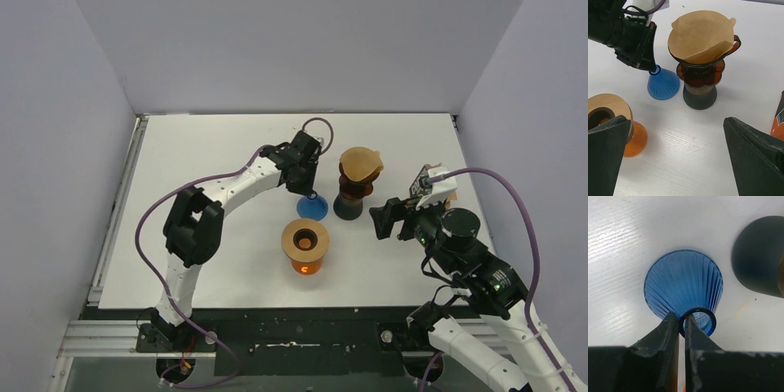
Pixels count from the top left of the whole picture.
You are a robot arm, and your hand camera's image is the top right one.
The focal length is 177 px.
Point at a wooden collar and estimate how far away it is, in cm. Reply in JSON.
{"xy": [600, 116], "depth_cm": 34.0}
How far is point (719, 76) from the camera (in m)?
0.336
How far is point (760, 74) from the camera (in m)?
0.482
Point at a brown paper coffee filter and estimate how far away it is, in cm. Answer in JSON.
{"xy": [699, 34], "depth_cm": 32.1}
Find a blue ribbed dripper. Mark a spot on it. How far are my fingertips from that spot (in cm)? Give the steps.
Where the fingertips would meet: at (676, 118), depth ≈ 14.9 cm
Blue ribbed dripper: at (662, 86), depth ≈ 46.8 cm
Forward = object depth - fingertip depth = 46.8 - 14.9 = 31.9 cm
Right of the fingertips ≈ -4.1 cm
Down from the fingertips ≈ -4.8 cm
Straight-line distance = √(forward² + right² + down²) = √(31.9² + (-4.1)² + (-4.8)²) = 32.5 cm
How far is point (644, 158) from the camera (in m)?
0.425
